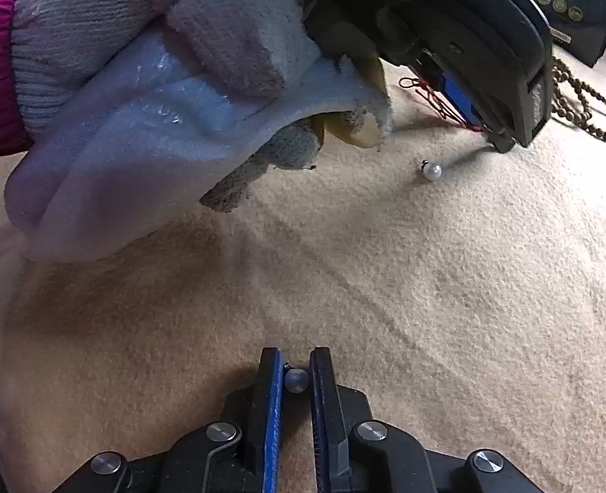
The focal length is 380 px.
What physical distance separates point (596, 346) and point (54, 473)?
228 mm

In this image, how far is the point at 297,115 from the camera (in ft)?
0.308

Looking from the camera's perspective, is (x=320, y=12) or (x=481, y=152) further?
(x=481, y=152)

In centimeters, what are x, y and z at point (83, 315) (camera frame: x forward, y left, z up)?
(13.9, 9.3, -2.9)

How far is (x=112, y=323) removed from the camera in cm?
13.7

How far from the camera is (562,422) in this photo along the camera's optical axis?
0.106m

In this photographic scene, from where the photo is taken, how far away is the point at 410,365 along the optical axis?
0.409ft

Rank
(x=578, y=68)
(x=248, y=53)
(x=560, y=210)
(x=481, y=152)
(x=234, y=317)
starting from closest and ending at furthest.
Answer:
1. (x=248, y=53)
2. (x=234, y=317)
3. (x=560, y=210)
4. (x=481, y=152)
5. (x=578, y=68)

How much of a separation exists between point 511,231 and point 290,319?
10.9 centimetres

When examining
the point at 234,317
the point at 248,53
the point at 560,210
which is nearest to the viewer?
the point at 248,53

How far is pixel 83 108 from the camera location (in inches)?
3.29

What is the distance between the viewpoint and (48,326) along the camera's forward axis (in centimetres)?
13.5

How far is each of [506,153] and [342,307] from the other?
0.442ft

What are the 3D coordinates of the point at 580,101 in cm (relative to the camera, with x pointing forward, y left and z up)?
(22.7, -22.5, 12.0)

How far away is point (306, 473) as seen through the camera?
10.5 centimetres

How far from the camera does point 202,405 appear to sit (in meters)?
0.119

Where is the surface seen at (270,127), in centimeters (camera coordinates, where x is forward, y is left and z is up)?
(9.2, 0.8, 3.0)

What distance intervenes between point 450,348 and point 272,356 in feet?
0.219

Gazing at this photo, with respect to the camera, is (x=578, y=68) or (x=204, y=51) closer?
(x=204, y=51)

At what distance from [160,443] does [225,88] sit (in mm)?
114

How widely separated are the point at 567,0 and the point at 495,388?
1.305ft

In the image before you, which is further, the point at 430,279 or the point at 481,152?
the point at 481,152

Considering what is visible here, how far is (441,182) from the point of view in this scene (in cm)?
17.2
